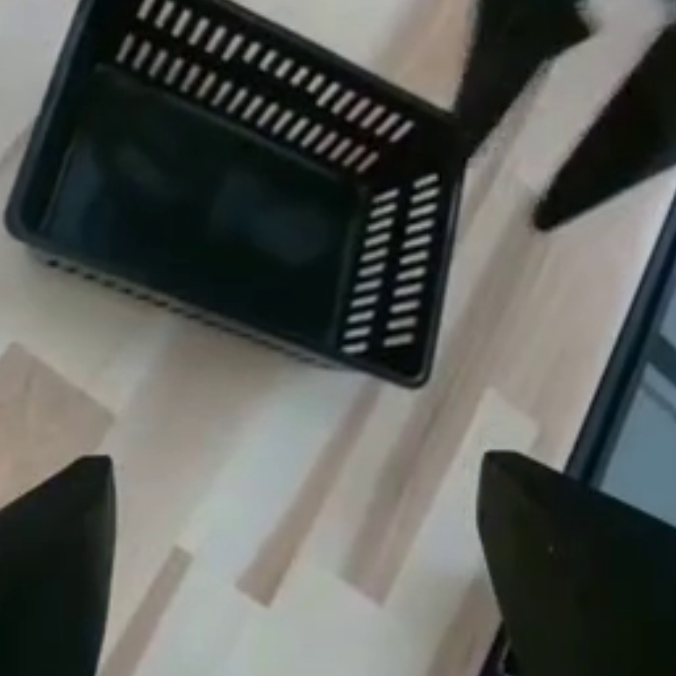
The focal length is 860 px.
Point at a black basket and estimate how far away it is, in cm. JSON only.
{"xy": [238, 188], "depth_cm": 35.4}
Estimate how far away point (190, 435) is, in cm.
32.6
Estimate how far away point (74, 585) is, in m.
0.084
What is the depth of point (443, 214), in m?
0.326
